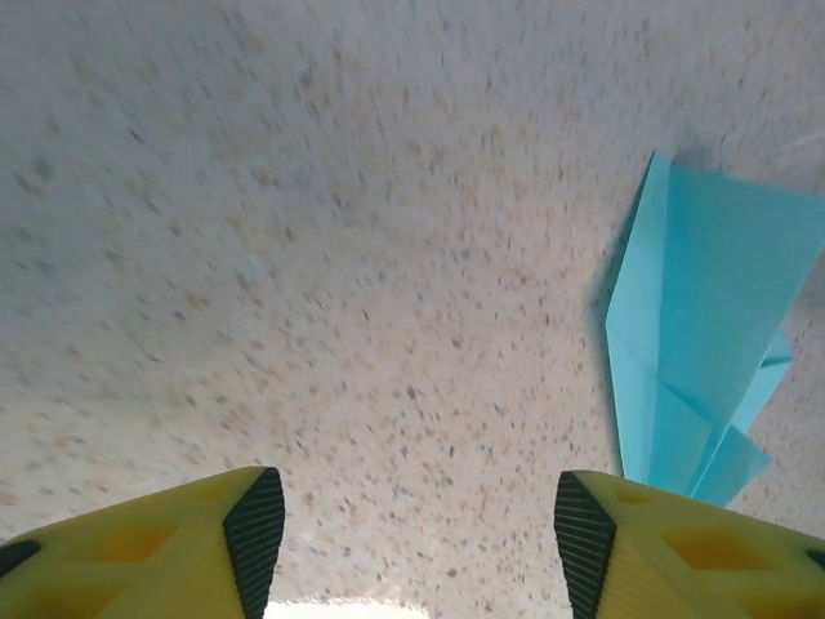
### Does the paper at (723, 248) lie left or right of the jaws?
right

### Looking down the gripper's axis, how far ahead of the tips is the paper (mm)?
143

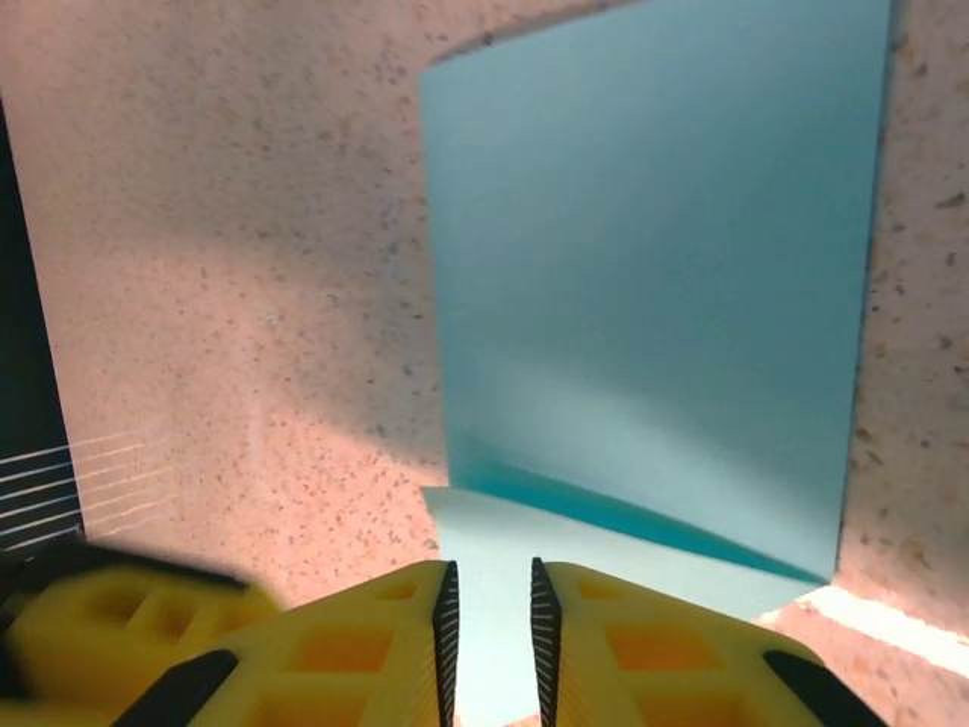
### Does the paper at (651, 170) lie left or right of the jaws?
right

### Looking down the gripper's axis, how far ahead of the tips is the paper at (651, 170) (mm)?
48

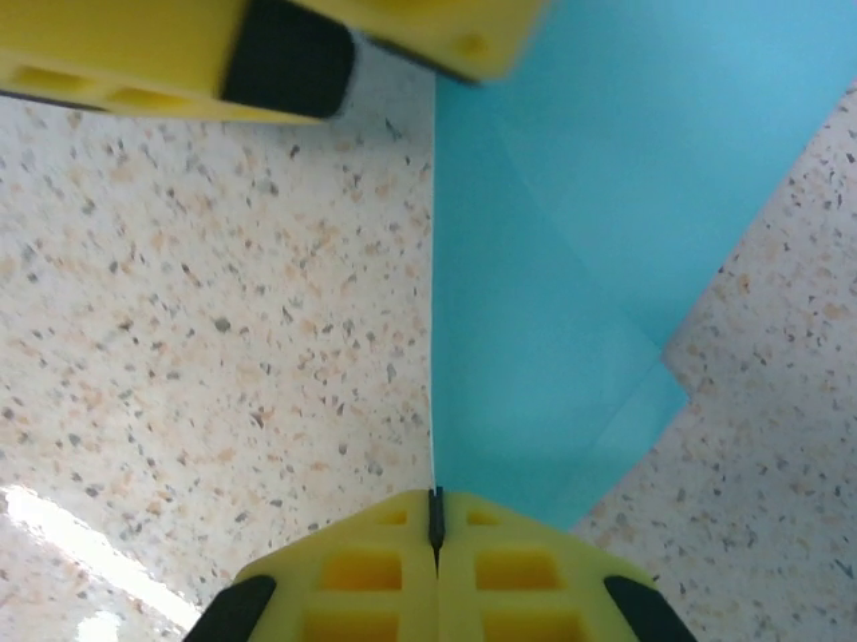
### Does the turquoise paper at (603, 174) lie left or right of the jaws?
right

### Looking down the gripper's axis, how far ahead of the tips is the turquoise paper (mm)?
75

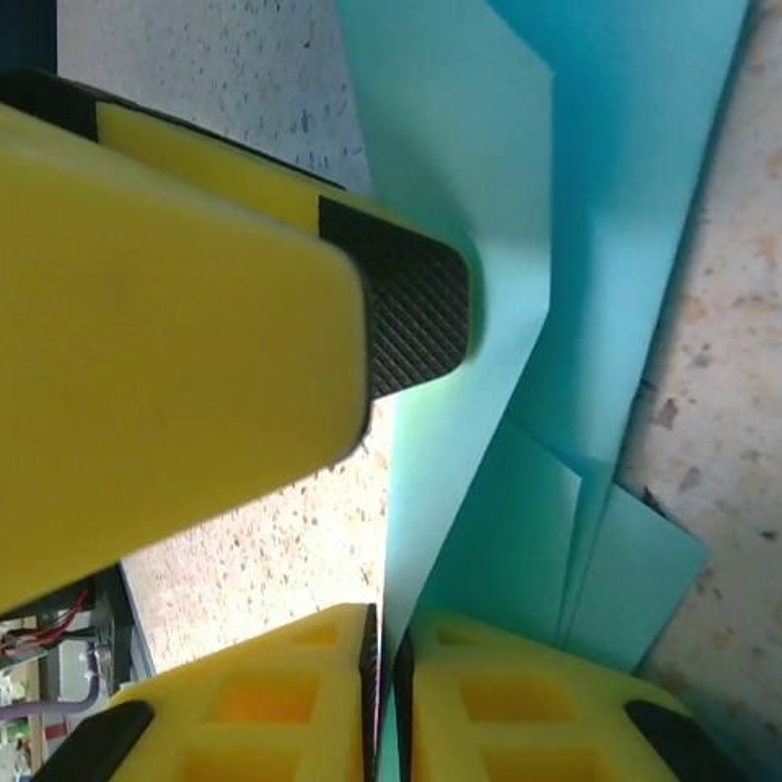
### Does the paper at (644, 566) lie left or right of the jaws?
right

